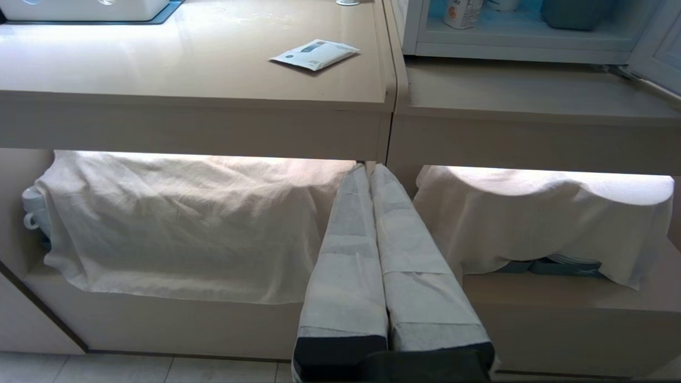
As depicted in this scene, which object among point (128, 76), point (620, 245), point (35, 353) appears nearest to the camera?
point (128, 76)

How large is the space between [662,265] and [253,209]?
103.6 cm

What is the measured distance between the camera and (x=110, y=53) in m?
0.611

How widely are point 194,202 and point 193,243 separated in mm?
100

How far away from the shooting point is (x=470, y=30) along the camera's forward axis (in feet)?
1.866

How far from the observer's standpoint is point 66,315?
952mm

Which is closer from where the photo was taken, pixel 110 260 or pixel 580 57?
pixel 580 57

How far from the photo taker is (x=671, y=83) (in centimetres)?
50.0

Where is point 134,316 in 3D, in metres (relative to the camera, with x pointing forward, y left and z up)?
(0.934, 0.541, -0.328)

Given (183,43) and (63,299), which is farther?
(63,299)

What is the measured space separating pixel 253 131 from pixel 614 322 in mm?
943

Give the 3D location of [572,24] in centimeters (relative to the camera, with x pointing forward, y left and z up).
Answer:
(56.9, -36.2, 25.9)

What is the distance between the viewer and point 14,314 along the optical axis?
3.063 ft

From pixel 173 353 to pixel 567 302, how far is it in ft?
3.584

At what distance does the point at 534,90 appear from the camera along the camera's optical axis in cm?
54.2

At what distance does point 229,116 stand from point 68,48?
1.176ft

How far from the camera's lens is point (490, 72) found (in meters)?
0.579

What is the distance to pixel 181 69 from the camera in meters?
0.566

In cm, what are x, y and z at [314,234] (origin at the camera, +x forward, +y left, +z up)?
(80.2, 5.8, -9.6)

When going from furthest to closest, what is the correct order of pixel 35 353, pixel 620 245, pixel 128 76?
pixel 35 353 → pixel 620 245 → pixel 128 76

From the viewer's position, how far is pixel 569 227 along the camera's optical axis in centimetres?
78.4

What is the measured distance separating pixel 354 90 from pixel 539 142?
281 millimetres

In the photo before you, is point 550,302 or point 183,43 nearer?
point 183,43
